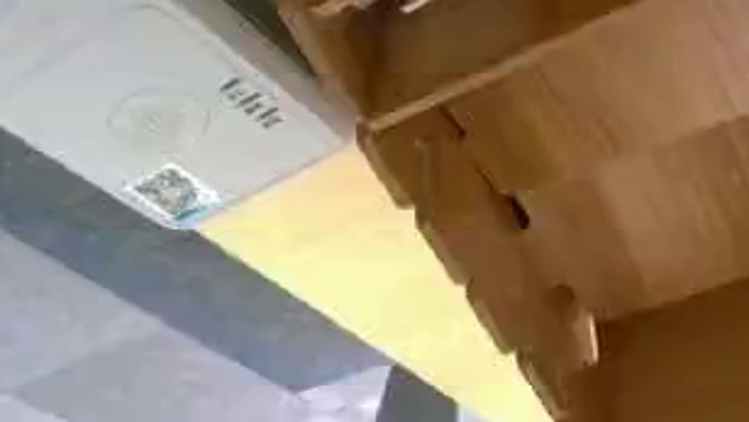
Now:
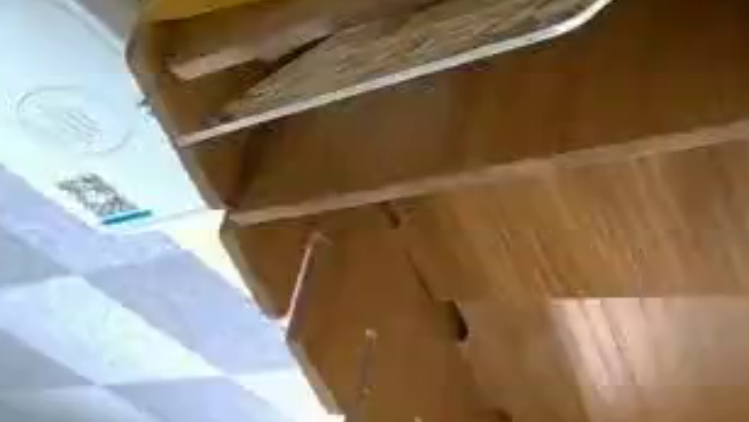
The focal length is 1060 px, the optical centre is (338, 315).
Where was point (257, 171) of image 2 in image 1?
[381, 82]
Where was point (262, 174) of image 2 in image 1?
[386, 82]
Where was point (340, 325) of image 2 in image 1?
[449, 210]
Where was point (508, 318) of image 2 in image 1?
[565, 196]
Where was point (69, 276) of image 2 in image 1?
out of view
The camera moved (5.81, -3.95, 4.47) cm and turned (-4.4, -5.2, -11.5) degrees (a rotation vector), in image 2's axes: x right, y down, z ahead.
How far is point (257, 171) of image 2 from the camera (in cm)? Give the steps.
Same point in image 1: (381, 82)
Lens distortion: small
Corrected for the turn = (381, 82) rotated by (4.4, 5.2, 11.5) degrees = (535, 16)
Shift in x = 535 − 257 = 278 px
Pixels from centre = 535 − 338 = 197 px
Depth = (focal length × move right − pixels from centre × move ahead) / shift = (1060 × 5.81 − 197 × 4.47) / 278 = (6158.6 − 880.59) / 278 = 5278.01 / 278 = 19.0 cm
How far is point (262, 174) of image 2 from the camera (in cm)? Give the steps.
Same point in image 1: (386, 82)
Lens distortion: small
Corrected for the turn = (386, 82) rotated by (4.4, 5.2, 11.5) degrees = (540, 17)
Shift in x = 540 − 262 = 278 px
Pixels from centre = 540 − 338 = 202 px
Depth = (focal length × move right − pixels from centre × move ahead) / shift = (1060 × 5.81 − 202 × 4.47) / 278 = (6158.6 − 902.94) / 278 = 5255.66 / 278 = 18.9 cm
